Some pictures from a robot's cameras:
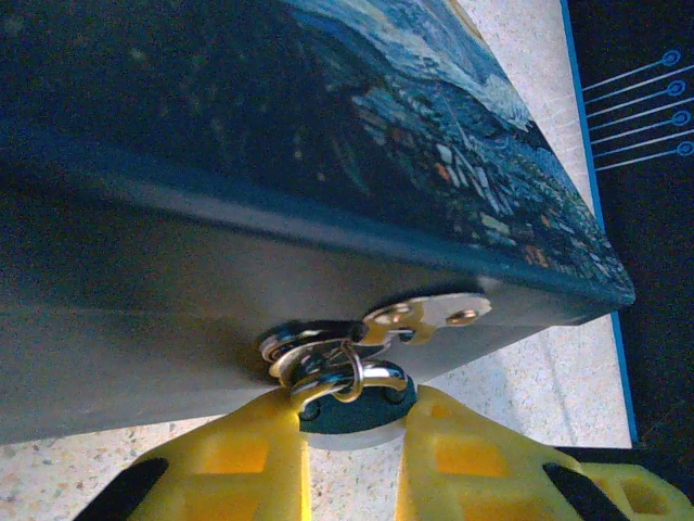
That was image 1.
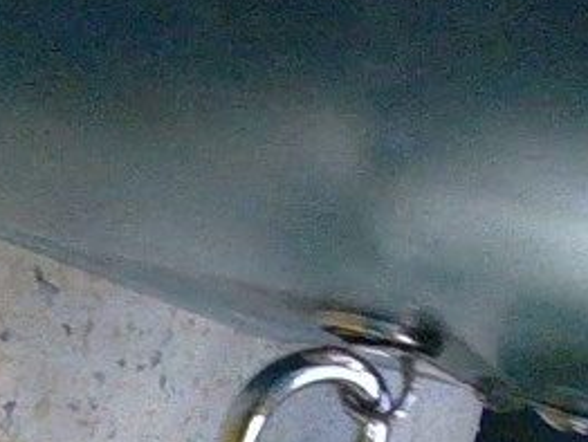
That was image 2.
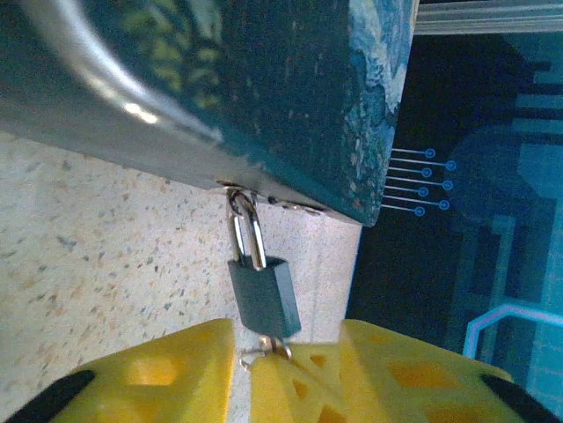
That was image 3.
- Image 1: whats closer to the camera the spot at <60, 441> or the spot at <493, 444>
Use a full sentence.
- Between the spot at <60, 441> and the spot at <493, 444>, the one closer to the camera is the spot at <493, 444>.
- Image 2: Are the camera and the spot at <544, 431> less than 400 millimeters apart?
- no
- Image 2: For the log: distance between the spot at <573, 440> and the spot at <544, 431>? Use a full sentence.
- The Euclidean distance from the spot at <573, 440> to the spot at <544, 431> measures 21 millimeters.
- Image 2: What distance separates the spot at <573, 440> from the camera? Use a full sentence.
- Judging by eye, the spot at <573, 440> is 656 millimeters from the camera.
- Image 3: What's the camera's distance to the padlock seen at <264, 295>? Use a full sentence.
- The camera sees the padlock seen at <264, 295> at a depth of 106 millimeters.
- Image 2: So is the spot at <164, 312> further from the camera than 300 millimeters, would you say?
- no
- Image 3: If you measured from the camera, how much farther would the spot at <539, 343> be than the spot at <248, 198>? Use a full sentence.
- The depth offset of the spot at <539, 343> relative to the spot at <248, 198> is 446 millimeters.
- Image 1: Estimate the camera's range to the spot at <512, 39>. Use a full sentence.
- Looking through the camera, the spot at <512, 39> is about 389 millimeters away.
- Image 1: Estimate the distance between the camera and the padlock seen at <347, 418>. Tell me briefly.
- The padlock seen at <347, 418> sits 83 millimeters from the camera.
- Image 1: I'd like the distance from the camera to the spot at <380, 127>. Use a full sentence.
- The estimated depth of the spot at <380, 127> from the camera is 70 millimeters.
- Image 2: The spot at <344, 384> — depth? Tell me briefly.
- The spot at <344, 384> is at a depth of 99 millimeters.
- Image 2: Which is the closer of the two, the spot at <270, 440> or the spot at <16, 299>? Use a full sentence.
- Of the spot at <16, 299> and the spot at <270, 440>, the one nearer the lens is the spot at <16, 299>.
